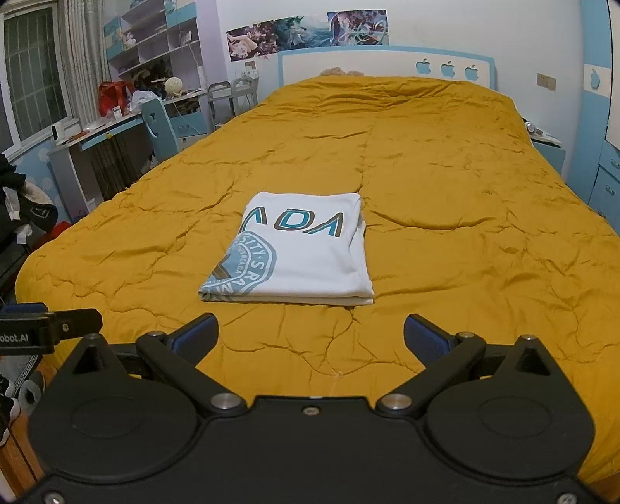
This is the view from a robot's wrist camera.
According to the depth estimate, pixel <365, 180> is 68 cm from the camera.
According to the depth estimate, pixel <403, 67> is 152 cm from the camera.
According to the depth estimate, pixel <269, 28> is 161 cm from the camera.
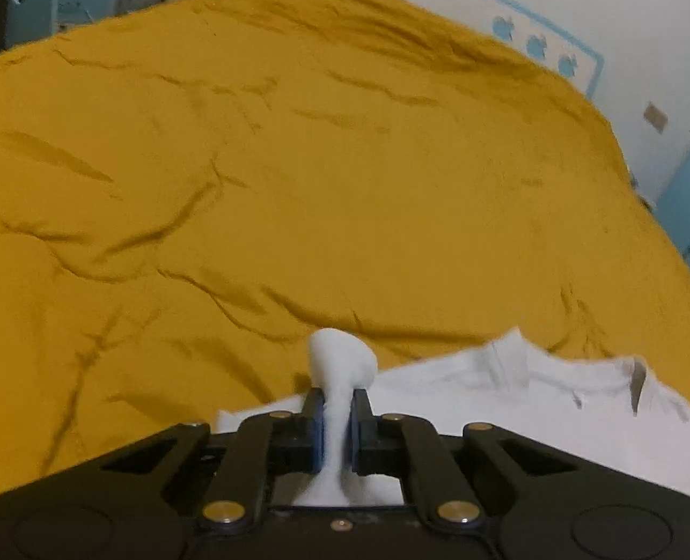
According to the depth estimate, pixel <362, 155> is 40 cm from the camera.
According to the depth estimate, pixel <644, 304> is 40 cm from the camera.
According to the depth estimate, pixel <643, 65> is 127 cm from the camera.
